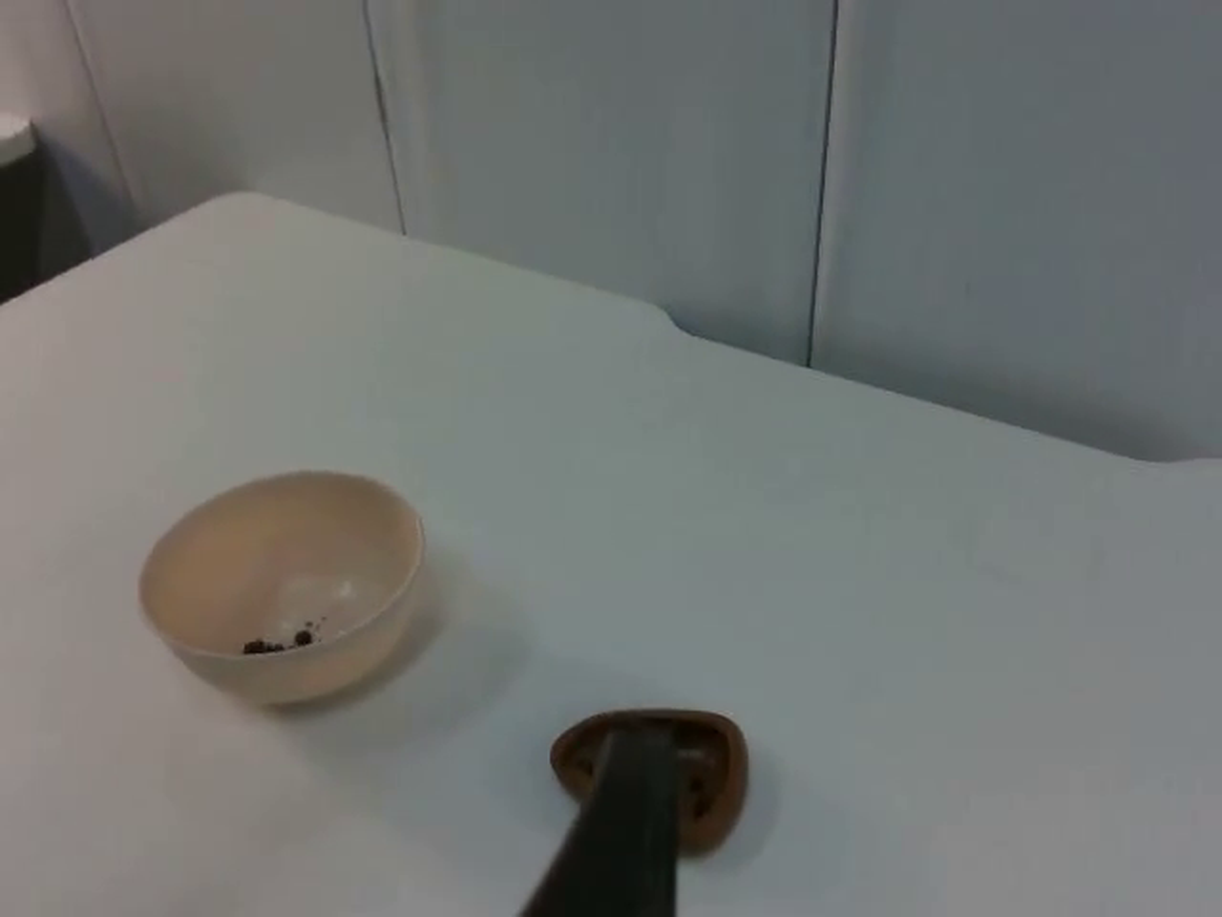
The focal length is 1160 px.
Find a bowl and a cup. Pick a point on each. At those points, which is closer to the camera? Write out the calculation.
Bowl: at (283, 583), depth ≈ 66.6 cm
Cup: at (716, 767), depth ≈ 54.1 cm
Comparison: 54.1 < 66.6
Answer: cup
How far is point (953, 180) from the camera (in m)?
0.73
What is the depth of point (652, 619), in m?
0.66
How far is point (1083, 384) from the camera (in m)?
0.77
